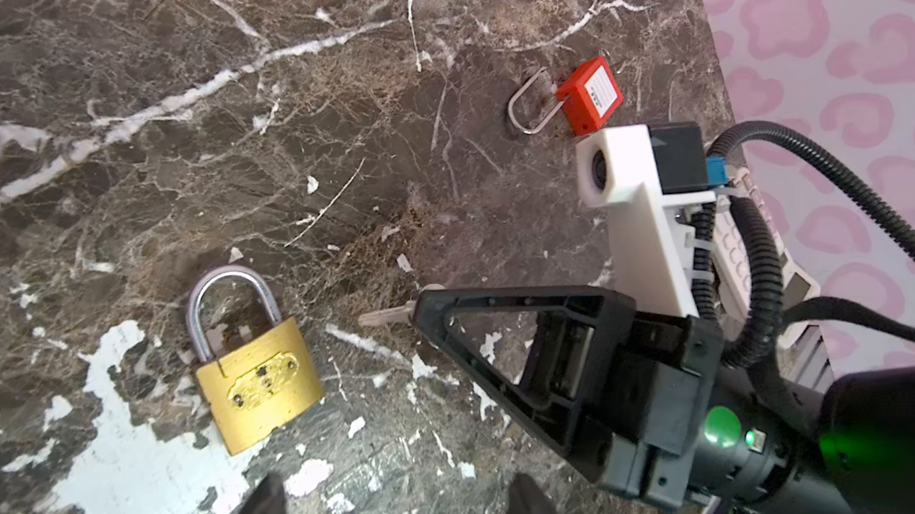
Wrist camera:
Suppose the steel shackle and the key @ column 385, row 316 swapped positions. From the camera's view, which side of the steel shackle would the key @ column 385, row 316 sit on, left or right?
A. right
B. left
B
Should the camera swing left or right to carry the padlock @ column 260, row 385 away from the centre of the view?
A. right
B. left
A
Plotting raw top-origin pixel (x, y) centers on a standard y-up chart, which point sits nearer the chart's top, the steel shackle or the padlock?
A. the padlock
B. the steel shackle
A
A cursor meant for the steel shackle was placed on the key @ column 385, row 316 by mistake. Which direction, as seen in this photo, corrects it: left or right?
A. left
B. right
A
Should a rope on the padlock be pulled leftwards to centre it in the frame?
A. yes
B. no
B
